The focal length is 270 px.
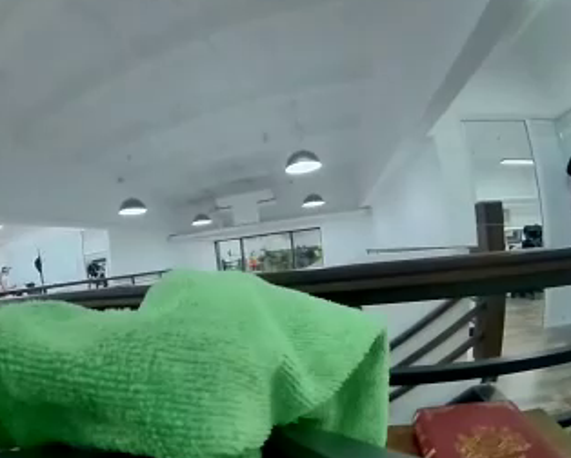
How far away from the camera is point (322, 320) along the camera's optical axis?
9.5 cm

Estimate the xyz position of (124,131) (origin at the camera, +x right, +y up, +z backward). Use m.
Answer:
(-2.516, 1.682, -3.936)

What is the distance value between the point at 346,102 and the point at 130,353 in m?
4.76

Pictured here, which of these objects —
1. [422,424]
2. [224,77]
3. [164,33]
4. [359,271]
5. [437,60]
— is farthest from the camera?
[224,77]

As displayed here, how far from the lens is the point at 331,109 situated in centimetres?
441.2

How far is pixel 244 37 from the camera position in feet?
9.51

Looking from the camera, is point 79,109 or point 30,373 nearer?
point 30,373

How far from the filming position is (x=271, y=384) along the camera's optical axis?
0.228ft

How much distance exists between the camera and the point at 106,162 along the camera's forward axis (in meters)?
4.47

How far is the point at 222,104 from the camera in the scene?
3.97 metres

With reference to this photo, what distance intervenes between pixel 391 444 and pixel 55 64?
4058mm

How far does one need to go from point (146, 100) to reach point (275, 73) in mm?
1805

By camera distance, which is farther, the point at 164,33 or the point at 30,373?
the point at 164,33

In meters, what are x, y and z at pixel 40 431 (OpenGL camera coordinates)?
(-0.067, -0.055, -0.044)

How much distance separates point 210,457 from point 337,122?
5.17 meters

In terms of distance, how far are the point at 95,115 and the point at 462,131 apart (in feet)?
15.48

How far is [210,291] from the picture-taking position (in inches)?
3.36

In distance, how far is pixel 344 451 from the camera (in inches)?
2.57

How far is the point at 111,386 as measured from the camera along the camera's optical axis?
50 mm

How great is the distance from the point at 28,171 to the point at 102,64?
7.753 ft

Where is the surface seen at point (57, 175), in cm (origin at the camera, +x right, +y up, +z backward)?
(-391.6, 113.0, -383.4)

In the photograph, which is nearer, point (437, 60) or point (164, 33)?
point (437, 60)

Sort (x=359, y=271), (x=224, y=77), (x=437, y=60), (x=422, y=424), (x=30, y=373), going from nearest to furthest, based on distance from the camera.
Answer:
(x=30, y=373) → (x=422, y=424) → (x=359, y=271) → (x=437, y=60) → (x=224, y=77)
